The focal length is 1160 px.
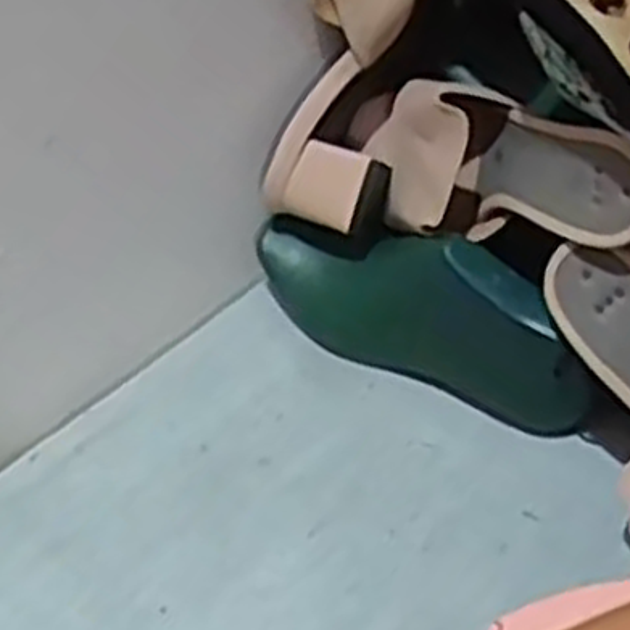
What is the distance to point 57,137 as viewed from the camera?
1.946 ft

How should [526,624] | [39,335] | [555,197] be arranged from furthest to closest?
[39,335] → [555,197] → [526,624]

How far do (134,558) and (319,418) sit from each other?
123mm

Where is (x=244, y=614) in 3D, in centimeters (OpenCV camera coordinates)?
(-3.2, 14.6, 61.7)

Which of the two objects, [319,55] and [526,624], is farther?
[319,55]

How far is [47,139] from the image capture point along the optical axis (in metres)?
0.590

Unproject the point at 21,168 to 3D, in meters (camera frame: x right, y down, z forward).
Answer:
(-0.141, -0.073, 0.589)

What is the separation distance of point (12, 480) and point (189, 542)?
10.6 centimetres

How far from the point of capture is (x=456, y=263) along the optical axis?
2.086 feet

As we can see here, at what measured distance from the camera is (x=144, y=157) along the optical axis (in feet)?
2.103

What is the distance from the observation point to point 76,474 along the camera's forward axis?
2.222 feet

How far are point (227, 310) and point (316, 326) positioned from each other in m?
0.060

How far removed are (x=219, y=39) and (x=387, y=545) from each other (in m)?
0.283

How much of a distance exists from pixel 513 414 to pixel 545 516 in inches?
2.41

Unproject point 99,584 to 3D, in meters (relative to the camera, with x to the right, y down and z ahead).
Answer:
(-0.105, 0.132, 0.632)

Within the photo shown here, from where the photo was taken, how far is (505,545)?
2.042ft

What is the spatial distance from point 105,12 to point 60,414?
24.0cm

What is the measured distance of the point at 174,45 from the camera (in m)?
0.604

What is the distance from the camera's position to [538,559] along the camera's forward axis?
2.020 feet

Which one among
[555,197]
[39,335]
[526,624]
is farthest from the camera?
[39,335]

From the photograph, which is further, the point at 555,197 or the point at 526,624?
the point at 555,197

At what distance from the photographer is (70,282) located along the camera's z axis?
0.653 metres
